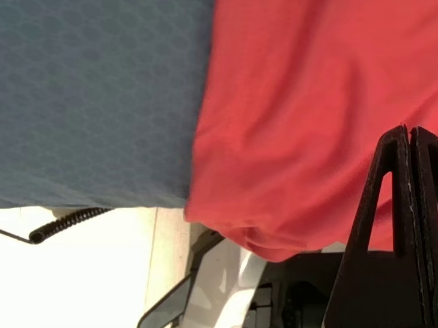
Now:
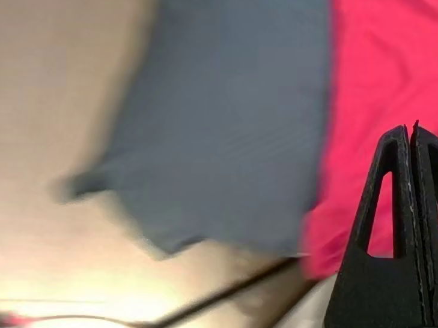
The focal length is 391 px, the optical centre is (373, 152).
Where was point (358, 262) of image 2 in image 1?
on the gripper
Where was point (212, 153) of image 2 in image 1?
out of view
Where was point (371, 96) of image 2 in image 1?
out of view
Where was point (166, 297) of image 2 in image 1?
hidden
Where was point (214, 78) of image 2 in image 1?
out of view
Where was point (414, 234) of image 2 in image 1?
on the gripper
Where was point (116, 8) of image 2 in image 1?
out of view
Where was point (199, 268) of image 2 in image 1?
hidden
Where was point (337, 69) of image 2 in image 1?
out of view
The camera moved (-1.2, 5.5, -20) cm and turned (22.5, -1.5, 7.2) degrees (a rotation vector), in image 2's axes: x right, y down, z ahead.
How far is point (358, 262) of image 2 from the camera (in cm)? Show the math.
Match in image 1: it moves with the camera, so can't triangulate
Depth ~ 8.4 cm
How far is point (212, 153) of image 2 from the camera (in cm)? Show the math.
Match in image 1: out of view, so can't triangulate
Depth ~ 35.4 cm
